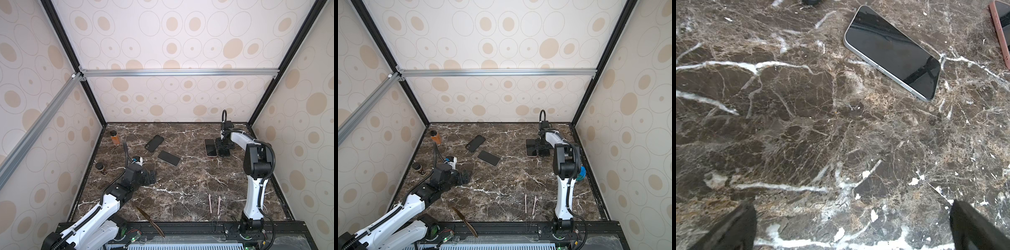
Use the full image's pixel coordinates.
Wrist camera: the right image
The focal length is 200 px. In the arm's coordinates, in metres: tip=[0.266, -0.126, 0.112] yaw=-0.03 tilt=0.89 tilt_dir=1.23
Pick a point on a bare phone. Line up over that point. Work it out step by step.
Bare phone: at (892, 52)
Spot straight below the gripper: (812, 200)
Gap right in the image ~ 0.095 m
Gap up in the image ~ 0.170 m
Image right, in the arm's axes = (cos(yaw), sin(yaw)) = (cos(-0.03), sin(-0.03)) = (1.000, -0.030)
Image up, in the arm's axes = (-sin(yaw), cos(yaw)) = (0.030, 1.000)
Move = gap right * image right + gap up * image up = 0.095 * (1.000, -0.030) + 0.170 * (0.030, 1.000) = (0.100, 0.167) m
Goal = tip + move = (0.266, -0.126) + (0.100, 0.167) = (0.366, 0.041) m
Distance to move = sqrt(0.100**2 + 0.167**2) = 0.195 m
Already lined up (within 0.02 m)? 0.195 >= 0.02, so no
